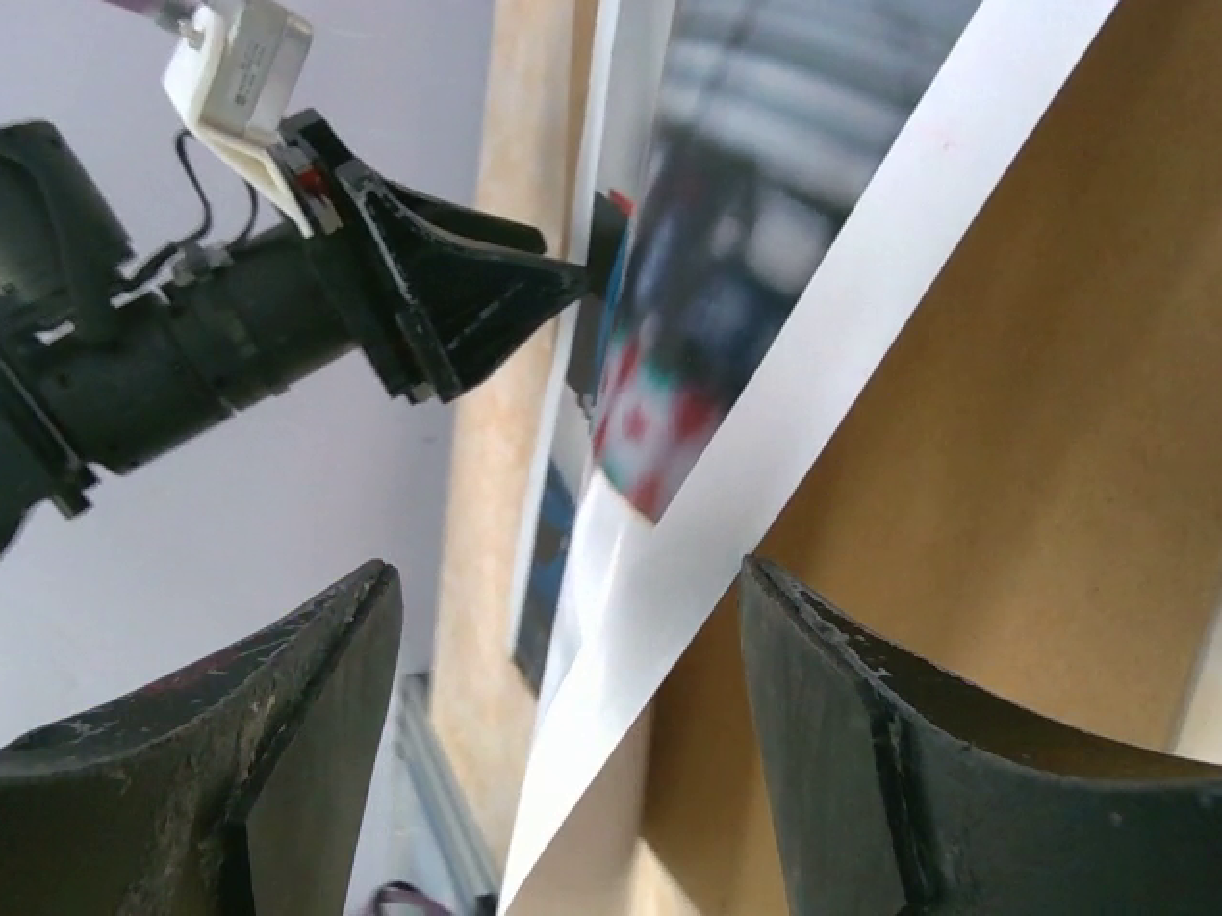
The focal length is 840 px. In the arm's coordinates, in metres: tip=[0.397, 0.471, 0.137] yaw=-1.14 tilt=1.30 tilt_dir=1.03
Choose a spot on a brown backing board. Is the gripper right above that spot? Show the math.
Brown backing board: pixel (1013, 512)
Spot straight below the gripper: (981, 558)
Gap right in the picture: about 0.009 m
Gap up in the picture: about 0.011 m
Picture right, in the arm's axes = (cos(yaw), sin(yaw)) = (cos(-1.14), sin(-1.14)) = (0.418, -0.909)
Picture up, in the arm's axes = (-sin(yaw), cos(yaw)) = (0.909, 0.418)
Move = gap right * picture right + gap up * picture up = 0.009 * (0.418, -0.909) + 0.011 * (0.909, 0.418) = (0.014, -0.004) m
Goal = tip + move = (0.397, 0.471) + (0.014, -0.004) = (0.411, 0.467) m
Distance to move = sqrt(0.014^2 + (-0.004)^2) = 0.015 m
Lined up (within 0.02 m)? 0.015 < 0.02, so yes
